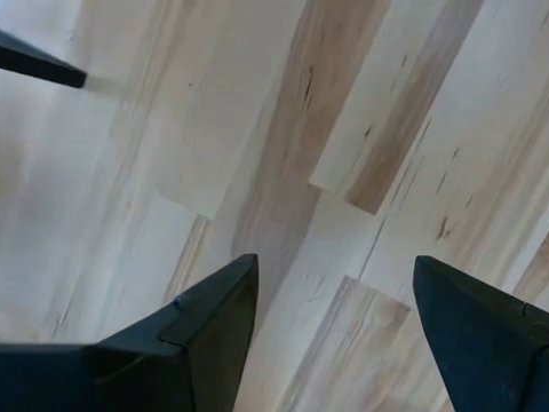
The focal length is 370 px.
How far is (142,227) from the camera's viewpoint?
10.06 inches

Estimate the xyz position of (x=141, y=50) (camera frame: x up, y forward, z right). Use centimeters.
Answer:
(9.7, 23.9, -8.2)

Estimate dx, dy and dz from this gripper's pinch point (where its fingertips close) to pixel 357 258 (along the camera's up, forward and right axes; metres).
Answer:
(-0.011, 0.113, 0.030)

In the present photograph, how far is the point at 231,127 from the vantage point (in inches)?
9.08

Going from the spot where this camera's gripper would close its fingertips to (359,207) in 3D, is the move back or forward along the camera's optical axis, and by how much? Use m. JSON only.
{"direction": "forward", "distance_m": 0.108}

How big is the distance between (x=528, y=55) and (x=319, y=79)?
0.112m

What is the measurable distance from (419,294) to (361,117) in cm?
13.4

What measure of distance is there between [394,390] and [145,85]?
0.248 meters

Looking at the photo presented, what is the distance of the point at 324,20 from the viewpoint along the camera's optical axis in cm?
20.8

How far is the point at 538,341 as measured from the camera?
5.6 centimetres

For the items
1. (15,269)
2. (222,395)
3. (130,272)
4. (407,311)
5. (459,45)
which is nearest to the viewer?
(222,395)

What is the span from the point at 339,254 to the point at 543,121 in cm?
13.4

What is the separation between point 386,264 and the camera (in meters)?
0.216

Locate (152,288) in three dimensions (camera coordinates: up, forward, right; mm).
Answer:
(-56, 260, -82)

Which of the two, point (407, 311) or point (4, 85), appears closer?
point (407, 311)

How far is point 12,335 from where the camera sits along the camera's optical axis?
0.295 m

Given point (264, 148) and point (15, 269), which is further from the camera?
point (15, 269)

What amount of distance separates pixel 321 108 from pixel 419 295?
142 millimetres

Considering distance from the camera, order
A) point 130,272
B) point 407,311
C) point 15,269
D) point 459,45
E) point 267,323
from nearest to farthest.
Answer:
point 459,45 < point 407,311 < point 267,323 < point 130,272 < point 15,269

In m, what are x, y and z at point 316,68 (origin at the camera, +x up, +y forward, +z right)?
(0.079, 0.212, 0.024)

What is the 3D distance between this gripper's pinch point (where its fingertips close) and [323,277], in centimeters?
12.3

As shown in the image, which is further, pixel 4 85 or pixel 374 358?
pixel 4 85

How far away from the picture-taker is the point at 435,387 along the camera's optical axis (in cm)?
21.8

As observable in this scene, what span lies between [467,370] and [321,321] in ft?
0.532

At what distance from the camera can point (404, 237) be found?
0.212 metres

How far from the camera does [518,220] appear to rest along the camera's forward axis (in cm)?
19.3

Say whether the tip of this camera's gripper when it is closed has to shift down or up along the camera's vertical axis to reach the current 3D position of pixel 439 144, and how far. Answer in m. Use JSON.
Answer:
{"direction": "up", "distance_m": 0.054}
